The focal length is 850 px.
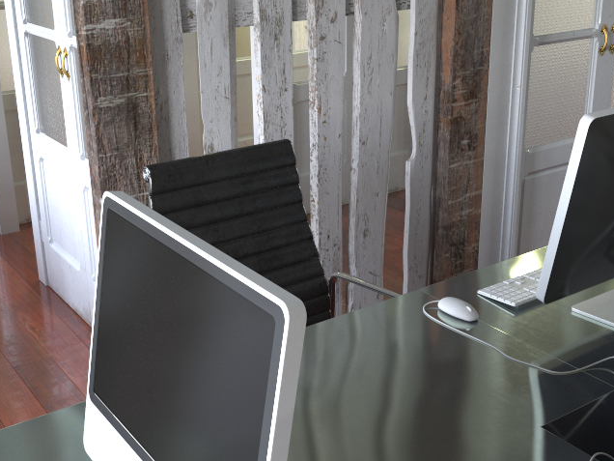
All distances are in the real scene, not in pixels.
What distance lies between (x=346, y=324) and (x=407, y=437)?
1.42 feet

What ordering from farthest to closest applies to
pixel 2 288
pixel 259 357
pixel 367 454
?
pixel 2 288 > pixel 367 454 > pixel 259 357

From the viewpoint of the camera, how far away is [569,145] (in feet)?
11.3

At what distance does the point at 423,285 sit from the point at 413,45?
89 centimetres

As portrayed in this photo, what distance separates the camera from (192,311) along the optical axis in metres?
1.03

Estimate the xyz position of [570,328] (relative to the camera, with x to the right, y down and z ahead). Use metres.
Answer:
(0.56, 0.21, 1.85)

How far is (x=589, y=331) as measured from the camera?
1.84 metres

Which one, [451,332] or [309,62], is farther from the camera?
[309,62]

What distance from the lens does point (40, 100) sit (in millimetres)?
3457

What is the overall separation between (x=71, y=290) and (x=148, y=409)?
2567mm

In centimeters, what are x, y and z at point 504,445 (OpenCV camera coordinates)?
(33, 36, 146)

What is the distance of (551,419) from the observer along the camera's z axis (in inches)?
60.3

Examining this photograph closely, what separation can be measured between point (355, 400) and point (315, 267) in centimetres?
73

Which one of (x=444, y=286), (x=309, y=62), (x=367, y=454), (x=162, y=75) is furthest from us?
(x=309, y=62)

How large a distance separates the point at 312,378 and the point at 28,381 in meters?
1.77

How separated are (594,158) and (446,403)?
545 mm

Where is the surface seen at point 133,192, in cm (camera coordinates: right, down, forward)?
(-47, -10, 233)

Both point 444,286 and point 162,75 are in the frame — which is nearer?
point 444,286

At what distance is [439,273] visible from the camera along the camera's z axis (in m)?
3.18

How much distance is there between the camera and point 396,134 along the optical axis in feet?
16.3

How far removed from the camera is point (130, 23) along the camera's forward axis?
2181mm

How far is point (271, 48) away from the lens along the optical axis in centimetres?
250

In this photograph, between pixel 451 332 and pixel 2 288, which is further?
pixel 2 288
